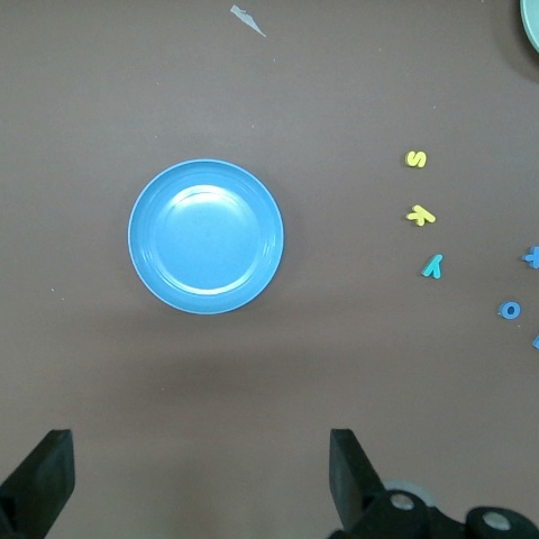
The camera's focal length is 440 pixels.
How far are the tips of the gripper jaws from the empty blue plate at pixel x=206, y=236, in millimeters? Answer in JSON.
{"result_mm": 423}
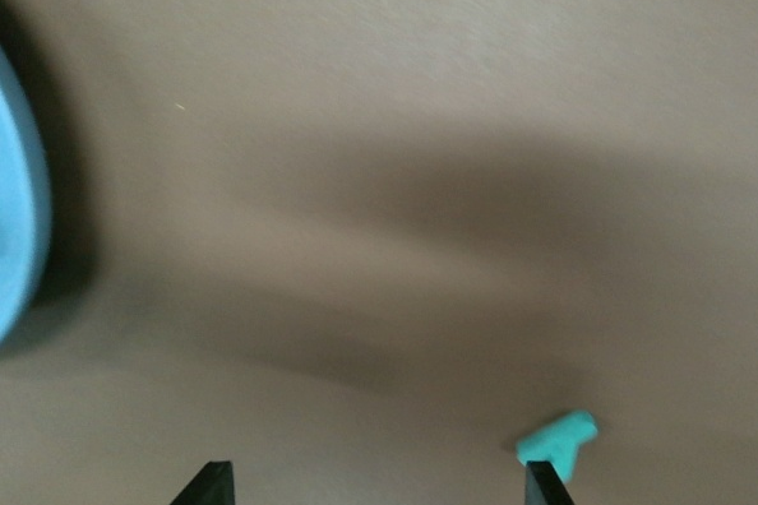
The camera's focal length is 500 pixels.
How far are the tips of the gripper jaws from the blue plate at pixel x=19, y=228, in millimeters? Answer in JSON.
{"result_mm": 166}
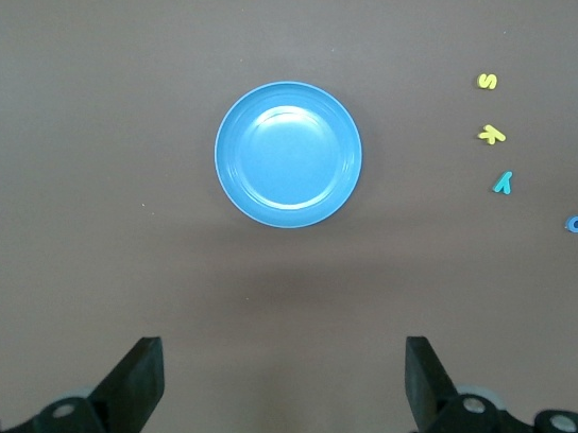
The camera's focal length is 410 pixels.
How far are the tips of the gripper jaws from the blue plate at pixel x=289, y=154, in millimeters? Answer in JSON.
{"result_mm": 422}
